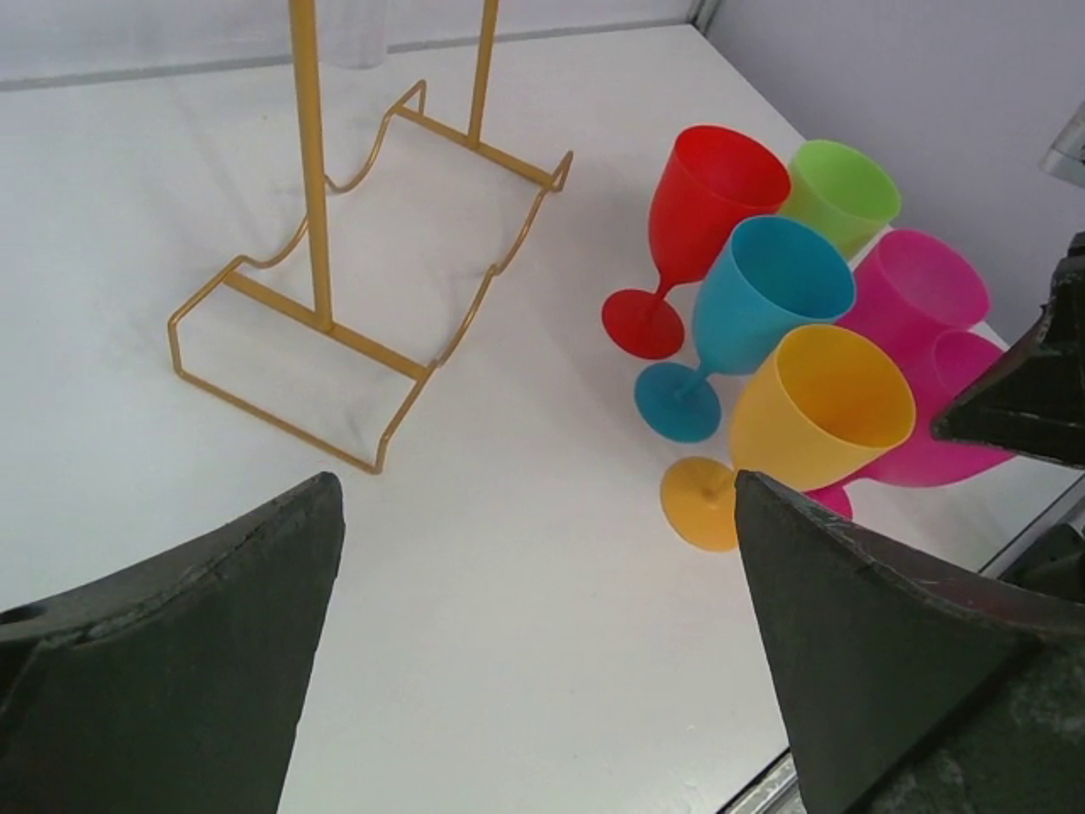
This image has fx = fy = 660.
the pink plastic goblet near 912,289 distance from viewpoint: 46.3cm.
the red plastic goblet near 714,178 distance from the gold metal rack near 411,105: 33.2cm.
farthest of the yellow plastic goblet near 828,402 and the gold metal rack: The gold metal rack.
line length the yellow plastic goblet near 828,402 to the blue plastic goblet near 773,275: 9.5cm.
